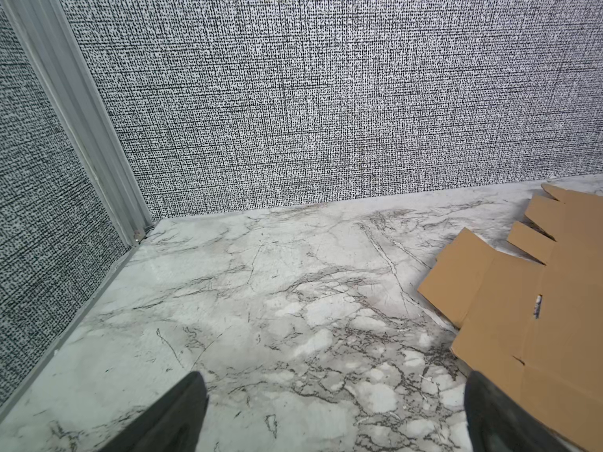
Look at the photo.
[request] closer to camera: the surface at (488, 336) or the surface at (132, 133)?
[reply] the surface at (488, 336)
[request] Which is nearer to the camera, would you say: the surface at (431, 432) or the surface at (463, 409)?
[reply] the surface at (463, 409)
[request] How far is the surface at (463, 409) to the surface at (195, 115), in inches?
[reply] 19.0 inches
